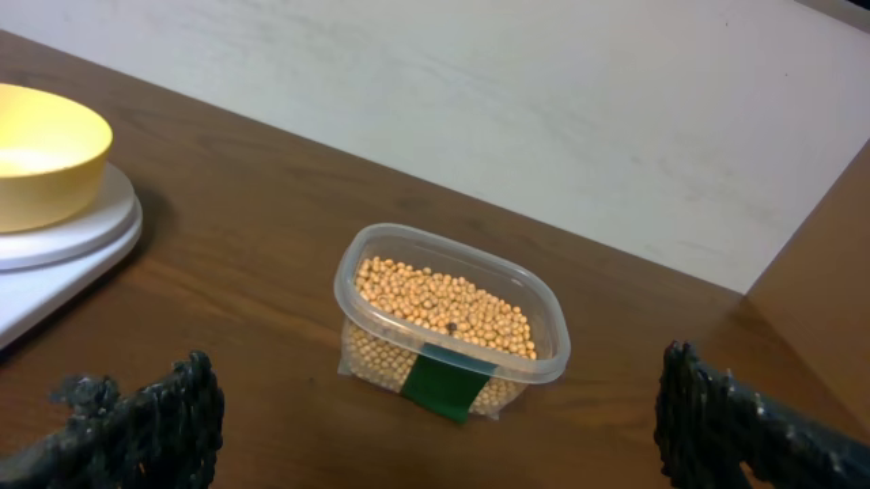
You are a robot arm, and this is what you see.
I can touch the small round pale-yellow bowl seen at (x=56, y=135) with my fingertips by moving 0.26m left, 0.01m up and 0.23m forward.
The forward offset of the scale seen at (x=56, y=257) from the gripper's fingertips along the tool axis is 0.16m.
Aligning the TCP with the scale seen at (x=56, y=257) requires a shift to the left.
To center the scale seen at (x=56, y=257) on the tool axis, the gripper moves 0.22m left and 0.04m down.
